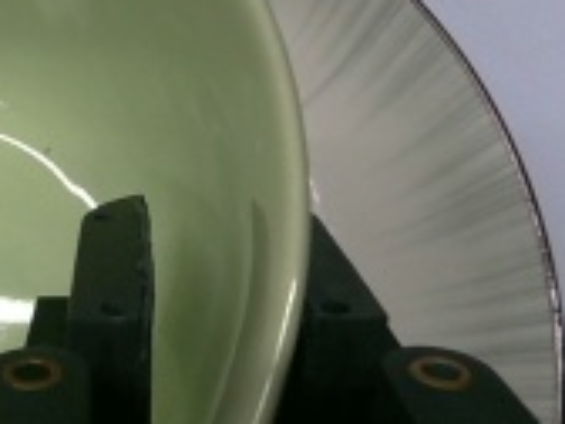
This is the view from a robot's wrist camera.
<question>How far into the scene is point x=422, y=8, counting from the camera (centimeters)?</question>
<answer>12.3 centimeters.</answer>
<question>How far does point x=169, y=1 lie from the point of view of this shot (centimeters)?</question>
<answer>Close to 8.4 centimeters.</answer>
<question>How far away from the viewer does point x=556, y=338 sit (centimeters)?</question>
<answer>Roughly 11.4 centimeters.</answer>
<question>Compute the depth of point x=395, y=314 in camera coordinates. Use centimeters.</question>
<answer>About 13.1 centimeters.</answer>
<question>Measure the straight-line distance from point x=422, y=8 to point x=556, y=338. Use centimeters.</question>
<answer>The distance is about 5.4 centimeters.</answer>
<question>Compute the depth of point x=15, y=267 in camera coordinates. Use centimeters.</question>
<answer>It's roughly 11.3 centimeters from the lens.</answer>
